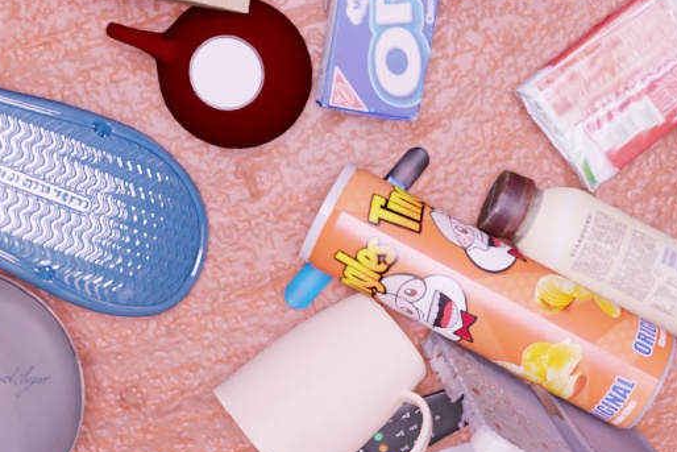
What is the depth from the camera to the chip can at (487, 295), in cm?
68.9
